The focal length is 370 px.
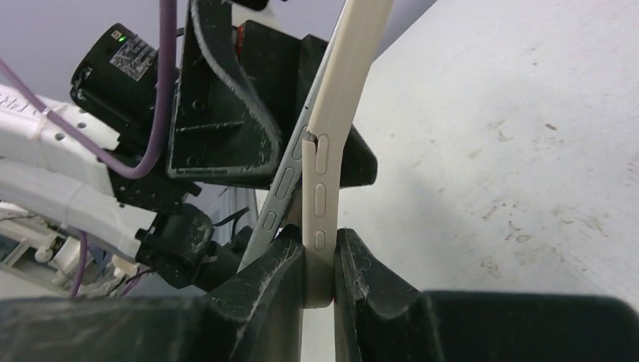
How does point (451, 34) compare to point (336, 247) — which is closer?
point (336, 247)

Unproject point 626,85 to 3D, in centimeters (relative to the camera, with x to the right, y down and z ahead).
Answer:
(25.0, -7.8, 29.0)

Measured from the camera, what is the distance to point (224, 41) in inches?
7.35

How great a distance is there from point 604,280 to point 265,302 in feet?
0.801

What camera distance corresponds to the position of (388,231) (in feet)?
1.238

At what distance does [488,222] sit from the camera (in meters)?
0.302

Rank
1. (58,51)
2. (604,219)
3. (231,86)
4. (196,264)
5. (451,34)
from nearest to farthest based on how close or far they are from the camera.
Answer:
1. (231,86)
2. (604,219)
3. (196,264)
4. (451,34)
5. (58,51)

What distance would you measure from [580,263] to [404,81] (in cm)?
36.7

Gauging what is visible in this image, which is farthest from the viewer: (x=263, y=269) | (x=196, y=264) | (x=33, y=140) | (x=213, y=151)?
(x=196, y=264)

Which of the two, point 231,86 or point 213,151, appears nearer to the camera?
point 231,86

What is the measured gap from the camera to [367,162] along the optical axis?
16.5 centimetres

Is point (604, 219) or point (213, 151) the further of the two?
point (604, 219)

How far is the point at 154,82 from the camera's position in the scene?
0.854 feet

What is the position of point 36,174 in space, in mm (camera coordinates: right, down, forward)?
(-288, -6, 373)

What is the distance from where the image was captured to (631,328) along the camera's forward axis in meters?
0.031

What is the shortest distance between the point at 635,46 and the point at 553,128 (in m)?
0.096

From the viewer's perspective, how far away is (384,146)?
0.476m

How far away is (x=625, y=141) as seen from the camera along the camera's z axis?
0.263 m

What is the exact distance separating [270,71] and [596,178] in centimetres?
24.6

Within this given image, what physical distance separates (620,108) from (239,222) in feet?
1.738

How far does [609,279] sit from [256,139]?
0.231 meters

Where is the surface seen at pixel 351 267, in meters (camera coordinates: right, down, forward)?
(0.008, 0.023, 0.097)

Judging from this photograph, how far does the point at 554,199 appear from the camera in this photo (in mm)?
275
